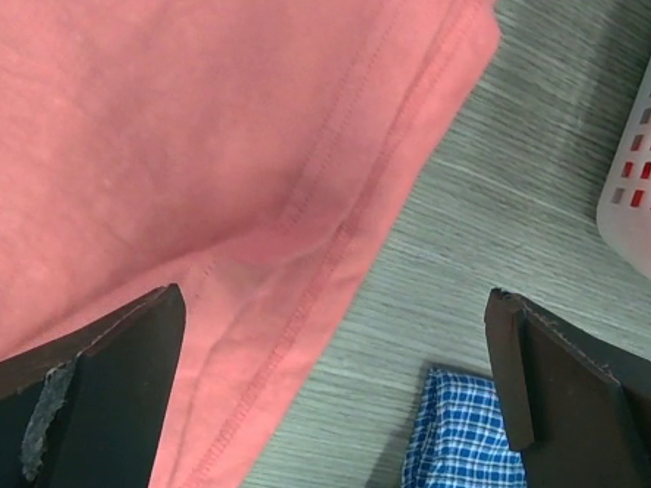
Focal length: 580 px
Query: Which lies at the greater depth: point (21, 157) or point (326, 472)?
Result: Point (326, 472)
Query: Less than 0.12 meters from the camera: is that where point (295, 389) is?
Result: Nope
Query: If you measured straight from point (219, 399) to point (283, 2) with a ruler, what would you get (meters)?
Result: Around 0.141 meters
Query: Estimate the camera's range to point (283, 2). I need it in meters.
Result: Around 0.190 meters
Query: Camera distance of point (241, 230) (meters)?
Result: Around 0.201 meters
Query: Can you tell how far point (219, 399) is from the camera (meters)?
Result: Around 0.212 meters
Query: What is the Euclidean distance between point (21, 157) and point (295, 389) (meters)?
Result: Around 0.123 meters
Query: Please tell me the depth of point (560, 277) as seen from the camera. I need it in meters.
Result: Around 0.241 meters
